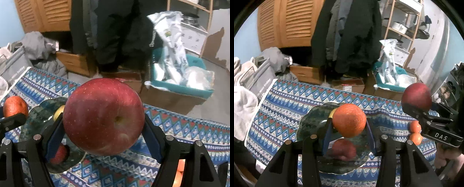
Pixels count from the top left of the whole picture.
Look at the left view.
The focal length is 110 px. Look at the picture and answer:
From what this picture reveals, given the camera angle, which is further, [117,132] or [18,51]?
[18,51]

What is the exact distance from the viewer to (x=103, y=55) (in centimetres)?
53.2

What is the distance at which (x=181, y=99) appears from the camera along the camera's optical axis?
19.03 inches

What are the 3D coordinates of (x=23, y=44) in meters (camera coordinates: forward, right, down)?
(0.537, -0.637, -0.339)

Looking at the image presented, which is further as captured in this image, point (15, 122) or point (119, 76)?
point (119, 76)

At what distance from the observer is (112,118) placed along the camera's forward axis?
85 millimetres

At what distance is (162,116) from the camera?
318 mm

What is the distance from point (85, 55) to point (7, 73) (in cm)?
54.1

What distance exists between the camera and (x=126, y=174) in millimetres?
228

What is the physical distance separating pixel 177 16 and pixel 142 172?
2.067 feet

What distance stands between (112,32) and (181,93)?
0.412 metres

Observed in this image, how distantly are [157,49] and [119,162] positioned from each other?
1.841 feet

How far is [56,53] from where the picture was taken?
0.831 meters

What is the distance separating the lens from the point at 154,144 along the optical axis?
79 millimetres

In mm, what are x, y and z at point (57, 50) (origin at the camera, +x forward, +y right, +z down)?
(827, -492, -367)

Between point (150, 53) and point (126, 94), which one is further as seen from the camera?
point (150, 53)

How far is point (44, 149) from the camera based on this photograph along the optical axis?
0.062 m
